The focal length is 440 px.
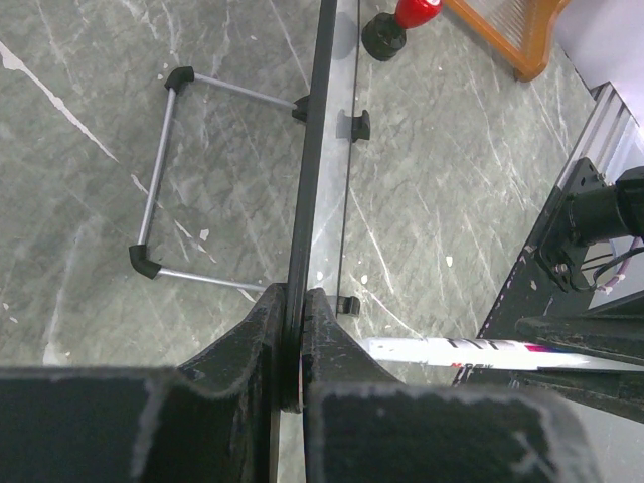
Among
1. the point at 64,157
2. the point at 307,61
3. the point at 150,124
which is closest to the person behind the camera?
the point at 64,157

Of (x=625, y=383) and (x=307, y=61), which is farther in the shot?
(x=307, y=61)

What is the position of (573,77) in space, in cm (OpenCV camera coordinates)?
(36.4, -23.7, 63.2)

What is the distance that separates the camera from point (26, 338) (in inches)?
9.71

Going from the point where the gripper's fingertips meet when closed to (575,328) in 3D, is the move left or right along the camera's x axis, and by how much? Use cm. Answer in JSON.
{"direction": "right", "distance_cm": 9.7}

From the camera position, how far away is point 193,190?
0.314 m

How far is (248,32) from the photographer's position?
36.3cm

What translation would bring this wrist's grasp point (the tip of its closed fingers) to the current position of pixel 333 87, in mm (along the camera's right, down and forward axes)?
(13, -74, 7)

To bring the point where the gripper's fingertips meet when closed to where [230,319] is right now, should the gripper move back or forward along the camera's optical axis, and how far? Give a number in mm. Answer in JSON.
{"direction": "forward", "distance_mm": 161}

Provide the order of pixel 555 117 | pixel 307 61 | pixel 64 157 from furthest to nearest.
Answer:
1. pixel 555 117
2. pixel 307 61
3. pixel 64 157

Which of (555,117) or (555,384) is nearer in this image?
(555,384)

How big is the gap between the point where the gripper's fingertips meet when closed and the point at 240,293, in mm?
177

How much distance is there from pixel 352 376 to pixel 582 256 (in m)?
0.557

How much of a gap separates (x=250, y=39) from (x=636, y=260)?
0.588 m

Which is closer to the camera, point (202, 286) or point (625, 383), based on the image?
point (625, 383)

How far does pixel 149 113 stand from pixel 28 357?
0.177 metres

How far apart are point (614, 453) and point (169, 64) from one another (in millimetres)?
624

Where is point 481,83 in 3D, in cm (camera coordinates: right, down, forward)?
(18.8, -18.7, 51.5)

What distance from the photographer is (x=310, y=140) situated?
0.453 ft

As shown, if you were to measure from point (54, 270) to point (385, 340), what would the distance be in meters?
0.214

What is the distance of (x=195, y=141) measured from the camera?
321mm

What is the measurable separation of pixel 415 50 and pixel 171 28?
25.9 centimetres

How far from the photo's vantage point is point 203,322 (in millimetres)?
300

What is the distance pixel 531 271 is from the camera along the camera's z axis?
0.493 meters

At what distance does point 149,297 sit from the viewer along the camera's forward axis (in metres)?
0.285

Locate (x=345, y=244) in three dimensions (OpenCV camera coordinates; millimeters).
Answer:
(20, 2, 374)

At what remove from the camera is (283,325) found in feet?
0.353
